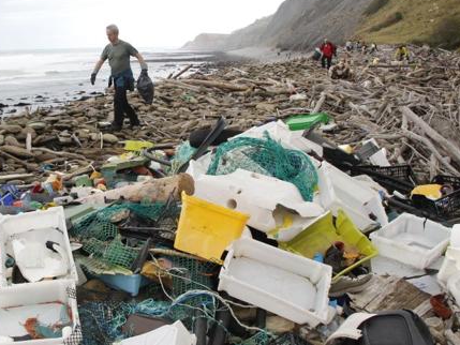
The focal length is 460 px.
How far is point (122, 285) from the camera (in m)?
3.113
